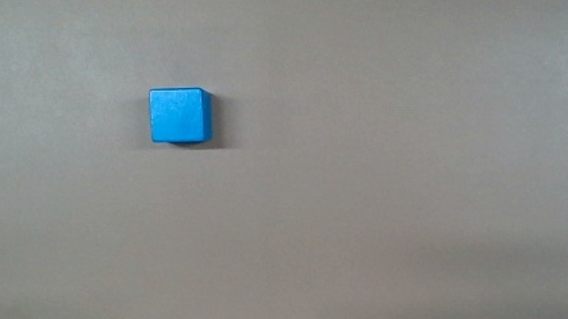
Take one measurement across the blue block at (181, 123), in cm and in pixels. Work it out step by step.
Physical span ≈ 5.1 cm
Endpoints: (181, 88), (181, 143)
Span in pixels = 143 - 88 = 55 px
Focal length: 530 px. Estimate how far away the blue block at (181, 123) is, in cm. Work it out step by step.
Distance = focal length * physical span / span in pixels = 530 * 5.1 / 55 = 49.1 cm
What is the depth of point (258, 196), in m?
0.542
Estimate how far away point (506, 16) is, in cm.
51.0
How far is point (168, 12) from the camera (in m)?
0.515
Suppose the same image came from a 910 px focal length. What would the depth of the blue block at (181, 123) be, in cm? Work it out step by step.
Distance = focal length * physical span / span in pixels = 910 * 5.1 / 55 = 84.4 cm
